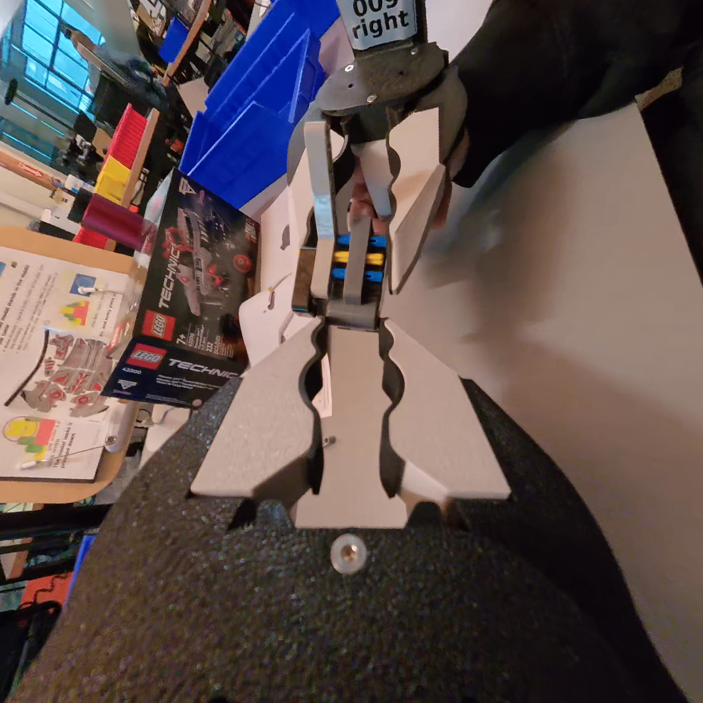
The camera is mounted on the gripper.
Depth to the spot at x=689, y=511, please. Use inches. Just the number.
5.4
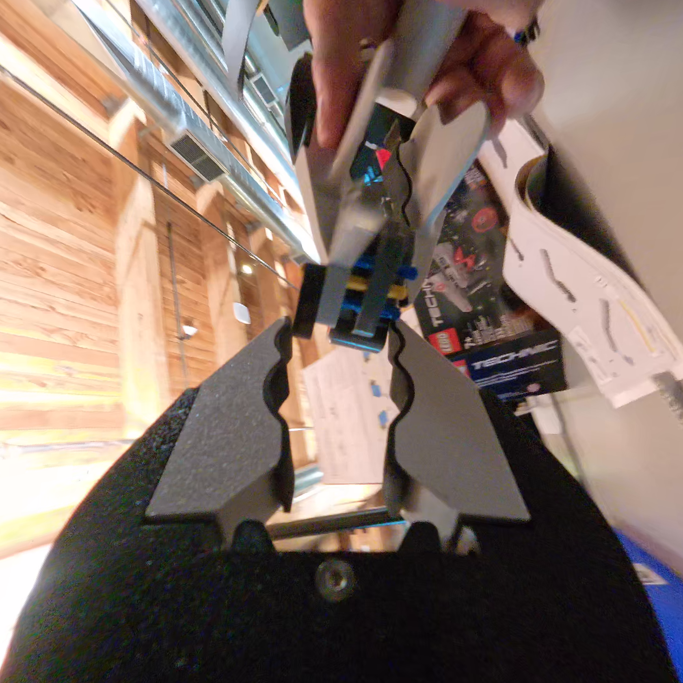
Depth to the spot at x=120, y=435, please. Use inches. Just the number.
103.7
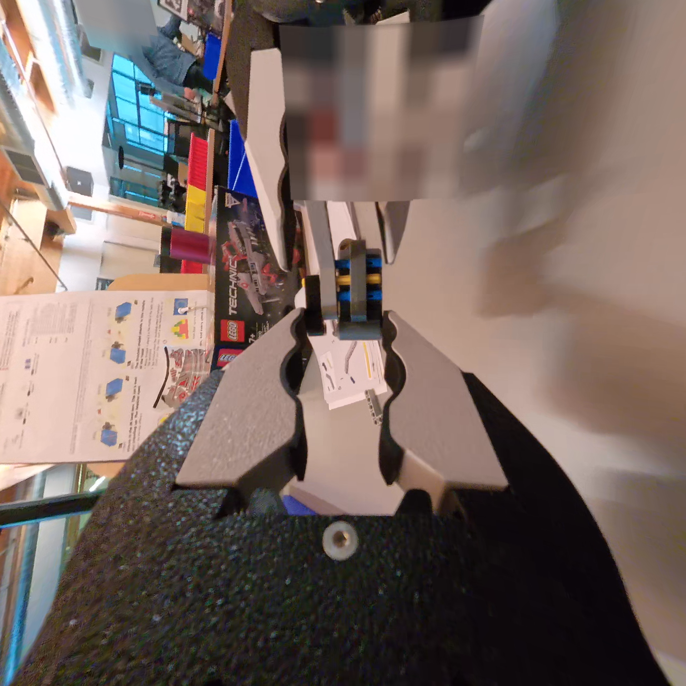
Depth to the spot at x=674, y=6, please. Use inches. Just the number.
5.2
